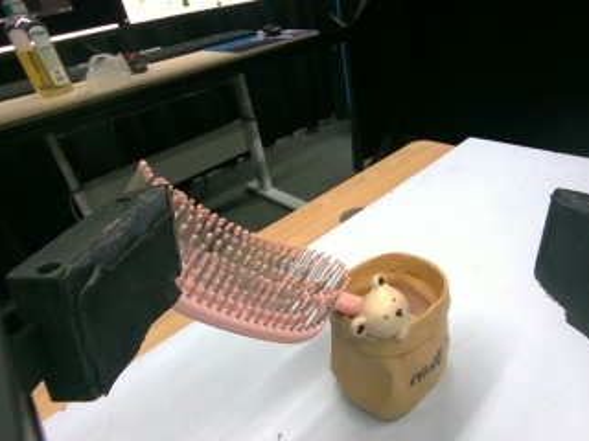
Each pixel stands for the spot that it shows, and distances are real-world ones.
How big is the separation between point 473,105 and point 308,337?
1.28 metres

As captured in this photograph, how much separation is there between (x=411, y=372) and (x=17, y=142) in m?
0.93

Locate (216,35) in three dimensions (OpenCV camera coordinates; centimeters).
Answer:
(-29.3, -70.2, 154.3)

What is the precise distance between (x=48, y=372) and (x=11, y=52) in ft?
4.97

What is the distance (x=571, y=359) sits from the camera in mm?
263

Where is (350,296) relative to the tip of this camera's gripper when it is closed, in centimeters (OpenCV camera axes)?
(1.8, 4.8, 12.0)

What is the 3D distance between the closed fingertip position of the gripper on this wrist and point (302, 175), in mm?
2026

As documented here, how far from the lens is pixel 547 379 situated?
0.835ft

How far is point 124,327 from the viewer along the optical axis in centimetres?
7.7

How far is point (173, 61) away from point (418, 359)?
1.30m

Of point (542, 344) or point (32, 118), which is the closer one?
point (542, 344)

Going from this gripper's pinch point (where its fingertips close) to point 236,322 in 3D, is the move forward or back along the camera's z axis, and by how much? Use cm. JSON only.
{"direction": "forward", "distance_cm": 5.9}

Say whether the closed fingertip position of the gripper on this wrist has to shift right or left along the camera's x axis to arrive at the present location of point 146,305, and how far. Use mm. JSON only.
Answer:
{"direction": "left", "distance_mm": 44}

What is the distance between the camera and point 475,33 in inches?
44.91

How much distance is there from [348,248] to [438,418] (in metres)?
0.20

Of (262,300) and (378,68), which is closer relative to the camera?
(262,300)

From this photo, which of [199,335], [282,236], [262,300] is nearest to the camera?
[262,300]

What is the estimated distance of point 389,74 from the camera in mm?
1404

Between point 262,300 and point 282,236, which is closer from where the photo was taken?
point 262,300

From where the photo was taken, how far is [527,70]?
104.3 centimetres

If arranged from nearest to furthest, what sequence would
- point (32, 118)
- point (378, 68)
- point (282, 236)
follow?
point (282, 236), point (32, 118), point (378, 68)

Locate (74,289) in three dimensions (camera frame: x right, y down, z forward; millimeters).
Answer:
(-34, 11, 66)

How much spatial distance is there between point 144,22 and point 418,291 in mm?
1537

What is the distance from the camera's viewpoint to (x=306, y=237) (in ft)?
1.59

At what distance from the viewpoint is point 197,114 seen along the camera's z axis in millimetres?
1795

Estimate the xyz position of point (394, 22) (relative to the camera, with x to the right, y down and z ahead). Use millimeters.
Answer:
(335, -659, 1303)

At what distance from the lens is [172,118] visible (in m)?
1.73
